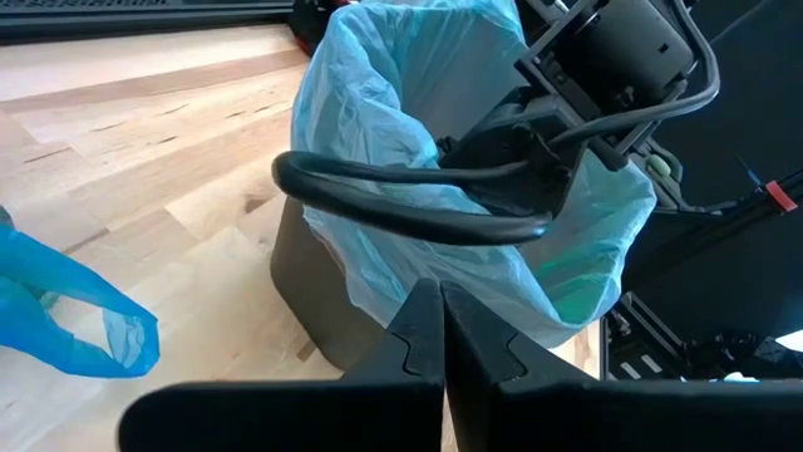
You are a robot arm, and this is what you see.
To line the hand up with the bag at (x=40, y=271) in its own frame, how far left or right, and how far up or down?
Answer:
Left: 7.2 in and down: 1.1 in
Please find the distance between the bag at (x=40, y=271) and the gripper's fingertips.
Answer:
Roughly 7.9 in
